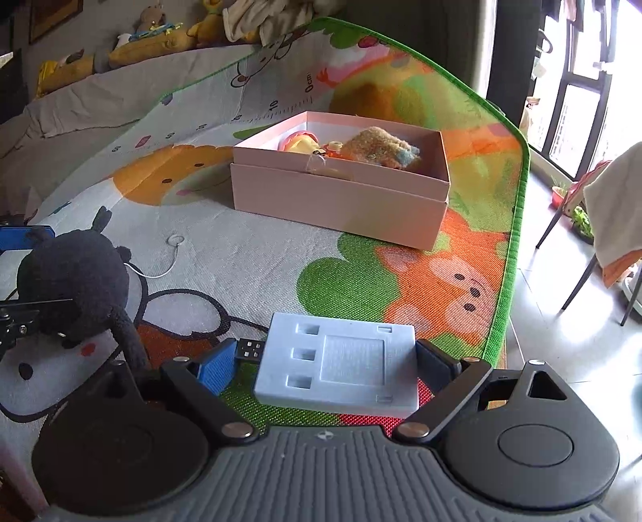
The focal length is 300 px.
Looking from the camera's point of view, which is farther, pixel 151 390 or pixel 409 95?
pixel 409 95

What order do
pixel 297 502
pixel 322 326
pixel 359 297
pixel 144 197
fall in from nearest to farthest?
pixel 297 502 → pixel 322 326 → pixel 359 297 → pixel 144 197

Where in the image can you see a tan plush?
[377,148]

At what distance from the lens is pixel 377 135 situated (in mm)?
311

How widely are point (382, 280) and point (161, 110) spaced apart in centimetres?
89.6

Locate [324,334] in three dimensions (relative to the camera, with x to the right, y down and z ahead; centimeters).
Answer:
(0.0, 2.8, 13.0)

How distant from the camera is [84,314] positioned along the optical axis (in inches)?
4.99

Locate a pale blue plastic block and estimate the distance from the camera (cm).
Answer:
[341,365], 12.0 cm

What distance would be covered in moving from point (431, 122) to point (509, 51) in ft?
2.527

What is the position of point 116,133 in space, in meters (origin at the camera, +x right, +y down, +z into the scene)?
(-0.846, -0.557, 0.900)

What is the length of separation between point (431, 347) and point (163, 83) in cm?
135.6

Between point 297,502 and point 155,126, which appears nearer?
point 297,502

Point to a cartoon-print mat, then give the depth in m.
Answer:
(248, 257), 0.235 m

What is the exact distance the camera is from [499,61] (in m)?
0.707

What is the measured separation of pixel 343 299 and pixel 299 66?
0.576 m

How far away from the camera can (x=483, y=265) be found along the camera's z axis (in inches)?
9.67

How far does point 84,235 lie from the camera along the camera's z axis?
141mm

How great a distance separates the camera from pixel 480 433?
0.051 meters

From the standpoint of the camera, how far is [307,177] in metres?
0.242

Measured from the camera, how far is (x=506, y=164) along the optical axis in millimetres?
346
